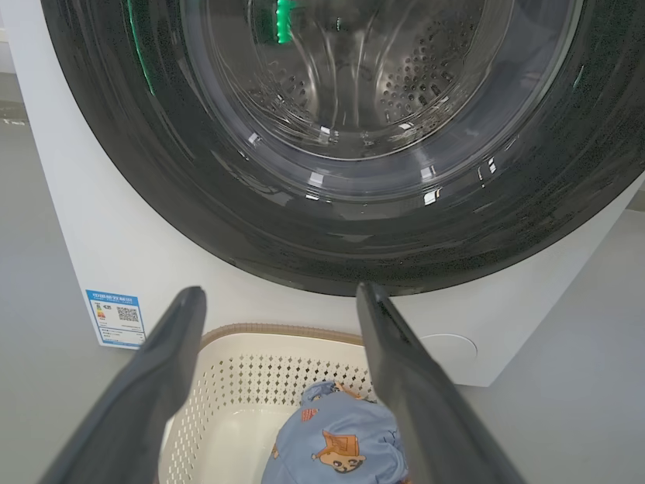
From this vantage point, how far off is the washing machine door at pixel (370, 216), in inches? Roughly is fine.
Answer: Roughly 15 in.
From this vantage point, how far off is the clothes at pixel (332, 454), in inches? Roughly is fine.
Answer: Roughly 16 in.
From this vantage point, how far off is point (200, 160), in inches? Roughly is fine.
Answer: Roughly 13 in.
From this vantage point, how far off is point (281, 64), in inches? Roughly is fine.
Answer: Roughly 14 in.
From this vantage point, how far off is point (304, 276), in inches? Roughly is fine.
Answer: Roughly 16 in.
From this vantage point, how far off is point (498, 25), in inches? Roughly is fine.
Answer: Roughly 12 in.
